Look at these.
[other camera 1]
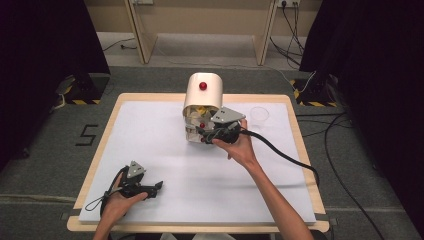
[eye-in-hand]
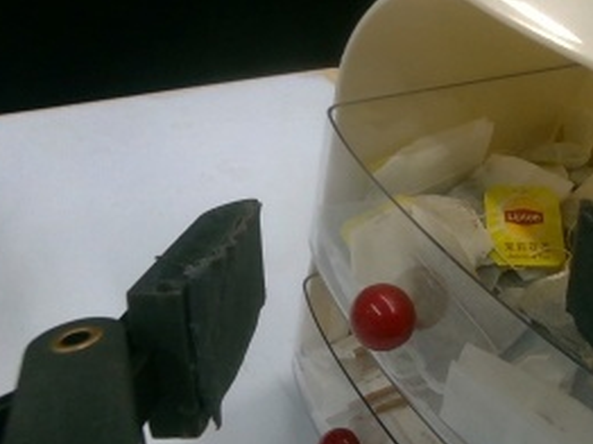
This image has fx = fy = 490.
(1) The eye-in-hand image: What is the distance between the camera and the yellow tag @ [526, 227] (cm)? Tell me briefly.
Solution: I'd estimate 17.1 centimeters.
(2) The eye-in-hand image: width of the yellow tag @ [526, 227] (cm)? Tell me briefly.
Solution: 2.7 centimeters
